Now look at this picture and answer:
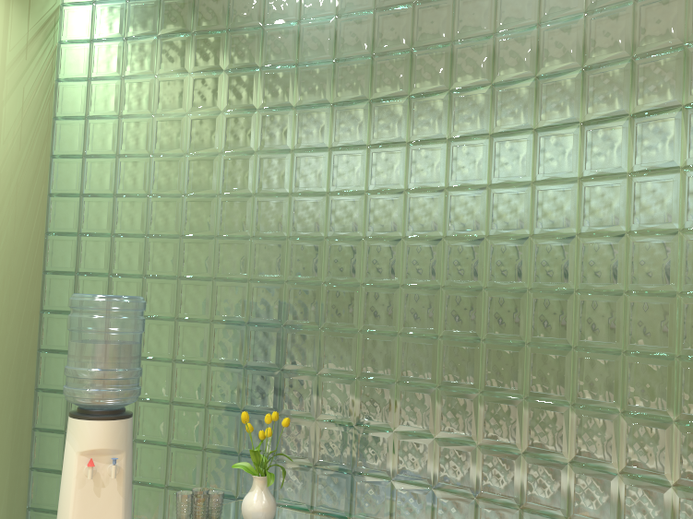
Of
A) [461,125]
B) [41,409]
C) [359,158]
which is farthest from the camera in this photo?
[41,409]

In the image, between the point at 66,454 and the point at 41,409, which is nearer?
the point at 66,454

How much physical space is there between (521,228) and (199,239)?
161 cm

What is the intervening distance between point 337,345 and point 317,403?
0.27 m

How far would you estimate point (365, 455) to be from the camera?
3.44 meters

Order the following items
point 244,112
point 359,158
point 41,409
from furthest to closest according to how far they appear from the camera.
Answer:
point 41,409 → point 244,112 → point 359,158

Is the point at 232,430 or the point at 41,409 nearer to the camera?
the point at 232,430

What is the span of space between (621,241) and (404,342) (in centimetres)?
101

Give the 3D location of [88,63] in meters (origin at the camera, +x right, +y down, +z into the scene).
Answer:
(-1.32, -1.01, 4.22)

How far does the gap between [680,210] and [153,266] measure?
2.47 meters

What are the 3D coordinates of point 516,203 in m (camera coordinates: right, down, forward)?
(0.64, -0.21, 3.08)

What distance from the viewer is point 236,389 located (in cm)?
379

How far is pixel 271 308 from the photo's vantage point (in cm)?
373

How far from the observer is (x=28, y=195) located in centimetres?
410

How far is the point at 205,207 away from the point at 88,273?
2.40 feet

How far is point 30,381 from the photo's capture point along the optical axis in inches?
164

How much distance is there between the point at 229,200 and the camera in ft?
12.7

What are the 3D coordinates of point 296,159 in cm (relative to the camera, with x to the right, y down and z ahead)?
(-23, -45, 372)

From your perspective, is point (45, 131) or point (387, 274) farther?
point (45, 131)

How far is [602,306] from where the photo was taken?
279 cm

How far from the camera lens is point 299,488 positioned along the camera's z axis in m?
3.60

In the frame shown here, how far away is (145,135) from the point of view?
13.4 ft

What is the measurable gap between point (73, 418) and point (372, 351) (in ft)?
4.05
